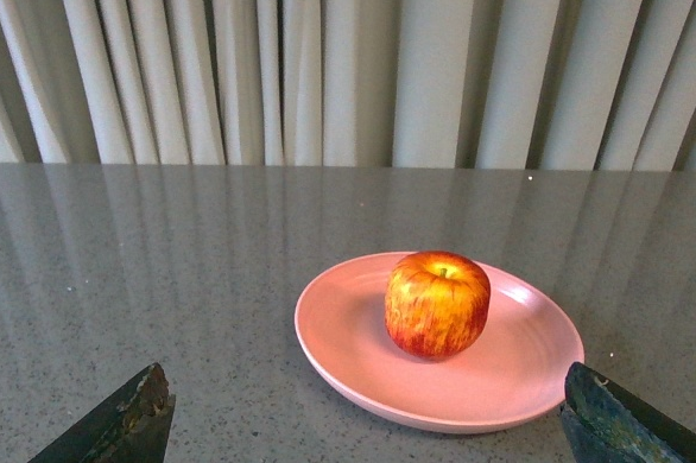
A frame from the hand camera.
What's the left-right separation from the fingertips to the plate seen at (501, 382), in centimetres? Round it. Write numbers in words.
right by eleven centimetres
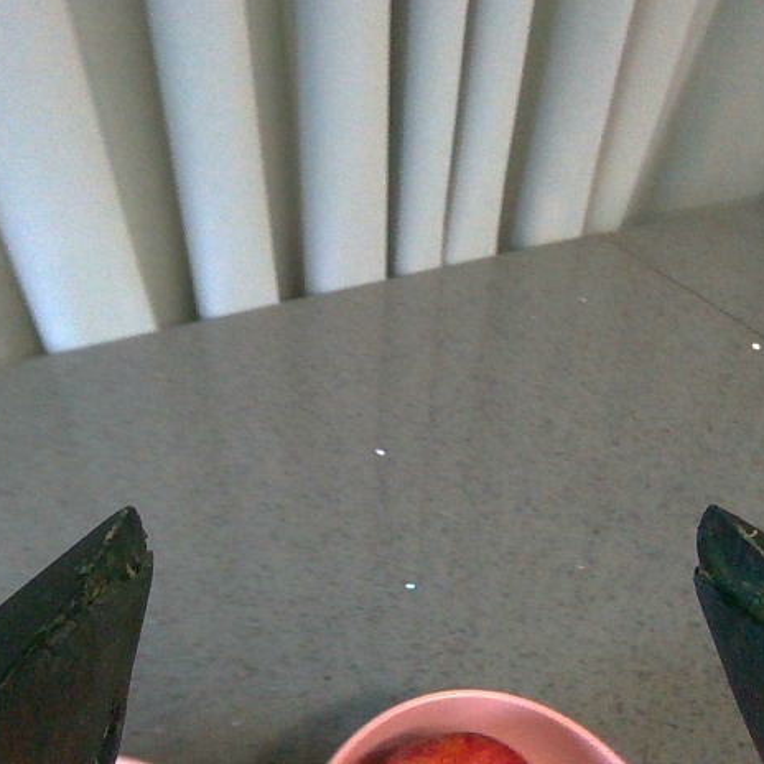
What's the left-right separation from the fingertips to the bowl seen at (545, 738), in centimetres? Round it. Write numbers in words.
right by seven centimetres
